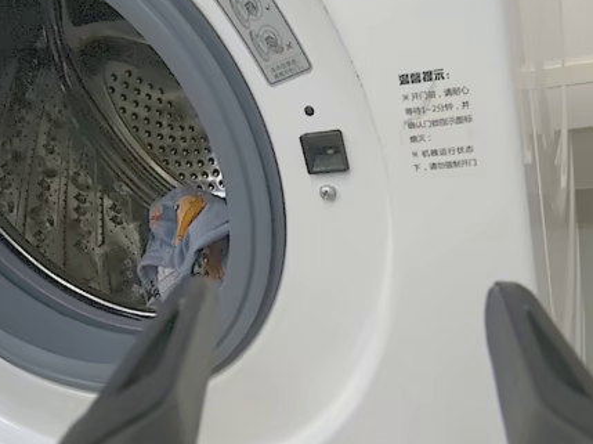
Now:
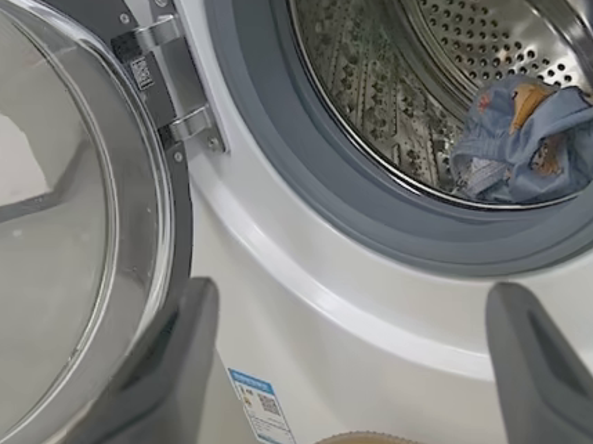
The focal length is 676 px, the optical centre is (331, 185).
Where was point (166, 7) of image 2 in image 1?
out of view
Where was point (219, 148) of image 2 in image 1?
out of view
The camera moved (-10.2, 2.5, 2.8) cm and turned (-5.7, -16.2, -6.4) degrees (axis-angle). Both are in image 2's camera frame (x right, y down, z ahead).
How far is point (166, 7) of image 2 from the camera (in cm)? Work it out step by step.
In image 1: out of view, so can't triangulate
Depth ≈ 49.4 cm
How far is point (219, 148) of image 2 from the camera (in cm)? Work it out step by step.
In image 1: out of view, so can't triangulate
Depth ≈ 54.6 cm
